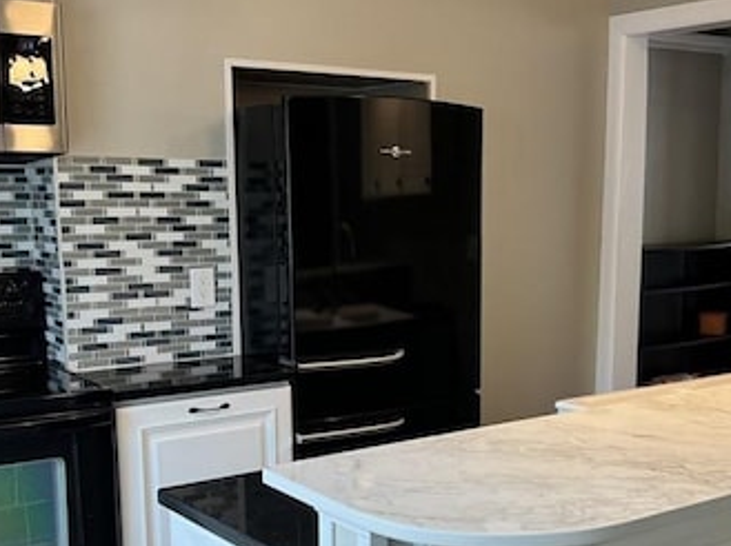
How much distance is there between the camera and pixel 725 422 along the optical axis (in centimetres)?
168

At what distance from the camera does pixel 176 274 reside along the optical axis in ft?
11.1

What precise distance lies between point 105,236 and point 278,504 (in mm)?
1740

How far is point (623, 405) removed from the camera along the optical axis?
1820 mm

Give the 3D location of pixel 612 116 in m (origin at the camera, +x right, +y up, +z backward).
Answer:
(1.01, 0.64, -4.32)

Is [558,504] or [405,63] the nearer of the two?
[558,504]

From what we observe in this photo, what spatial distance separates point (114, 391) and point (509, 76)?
202 cm

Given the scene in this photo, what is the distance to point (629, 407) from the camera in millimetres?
1797

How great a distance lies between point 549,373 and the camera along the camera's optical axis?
14.1 ft

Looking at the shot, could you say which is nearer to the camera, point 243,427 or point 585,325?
point 243,427

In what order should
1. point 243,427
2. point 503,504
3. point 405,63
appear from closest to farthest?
point 503,504
point 243,427
point 405,63

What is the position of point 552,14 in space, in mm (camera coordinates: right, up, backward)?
(735, 1011, -4183)

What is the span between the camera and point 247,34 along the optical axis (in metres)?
3.51

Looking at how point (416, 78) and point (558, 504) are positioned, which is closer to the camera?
point (558, 504)

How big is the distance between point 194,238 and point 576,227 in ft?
5.52

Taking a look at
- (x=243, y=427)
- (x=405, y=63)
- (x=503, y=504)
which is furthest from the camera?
(x=405, y=63)

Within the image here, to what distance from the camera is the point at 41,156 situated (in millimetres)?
3123

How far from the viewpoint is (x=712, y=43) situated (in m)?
5.65

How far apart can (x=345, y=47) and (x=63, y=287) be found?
1267mm

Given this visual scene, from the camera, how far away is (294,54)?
361 cm

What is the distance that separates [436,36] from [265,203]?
1.05 m

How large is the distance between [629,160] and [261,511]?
3.04m

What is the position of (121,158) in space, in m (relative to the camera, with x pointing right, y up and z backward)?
(-0.73, 0.34, -3.27)
